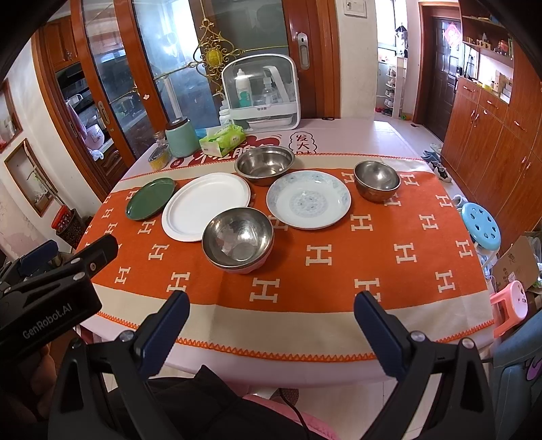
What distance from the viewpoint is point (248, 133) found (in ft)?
2.37

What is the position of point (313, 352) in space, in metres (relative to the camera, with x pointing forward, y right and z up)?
(0.264, 0.062, -0.176)

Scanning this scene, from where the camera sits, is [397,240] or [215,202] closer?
[397,240]

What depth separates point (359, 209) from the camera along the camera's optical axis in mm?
422

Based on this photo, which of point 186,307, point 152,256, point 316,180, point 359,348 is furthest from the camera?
point 316,180

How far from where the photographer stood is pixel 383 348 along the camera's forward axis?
3.02 inches

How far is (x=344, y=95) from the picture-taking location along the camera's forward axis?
26.48 inches

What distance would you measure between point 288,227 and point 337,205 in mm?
117

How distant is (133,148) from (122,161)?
0.65 meters

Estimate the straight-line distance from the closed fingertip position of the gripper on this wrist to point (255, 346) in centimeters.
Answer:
20.6

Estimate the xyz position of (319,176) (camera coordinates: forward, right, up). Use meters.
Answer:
(0.471, 0.114, 0.135)

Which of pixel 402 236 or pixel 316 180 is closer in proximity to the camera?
pixel 402 236

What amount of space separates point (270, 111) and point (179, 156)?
368 millimetres

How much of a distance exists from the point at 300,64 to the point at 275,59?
14.8 centimetres

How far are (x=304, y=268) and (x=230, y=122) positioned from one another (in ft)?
2.12

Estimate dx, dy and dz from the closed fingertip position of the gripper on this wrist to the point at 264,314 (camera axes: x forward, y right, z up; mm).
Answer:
(183, -13, -94)

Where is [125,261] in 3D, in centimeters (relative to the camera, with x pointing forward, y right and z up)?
(41.4, -36.1, -6.9)

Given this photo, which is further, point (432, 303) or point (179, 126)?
point (179, 126)

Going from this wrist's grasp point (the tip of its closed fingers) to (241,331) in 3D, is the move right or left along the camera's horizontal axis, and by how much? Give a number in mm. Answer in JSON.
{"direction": "left", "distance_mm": 50}

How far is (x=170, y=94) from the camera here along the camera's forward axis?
640 millimetres

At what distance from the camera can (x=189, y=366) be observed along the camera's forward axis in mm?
266

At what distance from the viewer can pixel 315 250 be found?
37.3 centimetres

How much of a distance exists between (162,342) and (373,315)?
0.11m

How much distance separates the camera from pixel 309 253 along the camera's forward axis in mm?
371

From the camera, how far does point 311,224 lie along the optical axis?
1.323 feet

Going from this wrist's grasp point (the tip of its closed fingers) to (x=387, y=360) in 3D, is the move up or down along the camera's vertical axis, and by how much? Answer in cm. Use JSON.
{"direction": "down", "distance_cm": 2.2}

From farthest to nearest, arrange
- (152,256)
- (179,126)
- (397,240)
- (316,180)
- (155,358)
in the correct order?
1. (179,126)
2. (316,180)
3. (152,256)
4. (397,240)
5. (155,358)
